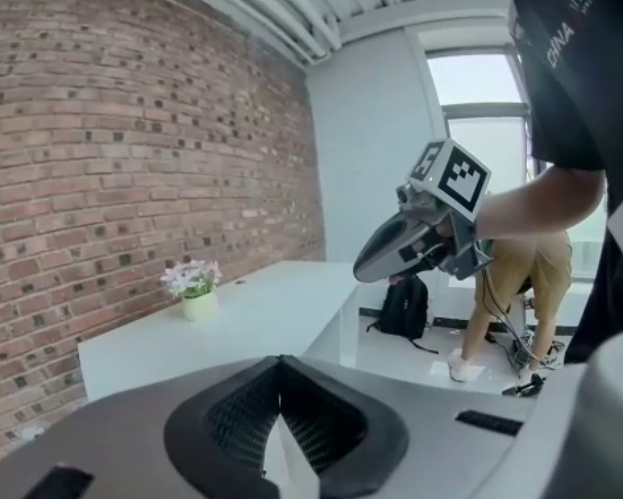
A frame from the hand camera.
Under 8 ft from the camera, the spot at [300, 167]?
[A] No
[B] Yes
[B] Yes
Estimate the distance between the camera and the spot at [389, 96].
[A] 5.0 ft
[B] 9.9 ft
[A] 5.0 ft
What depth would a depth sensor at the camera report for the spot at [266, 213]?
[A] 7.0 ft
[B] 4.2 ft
[B] 4.2 ft
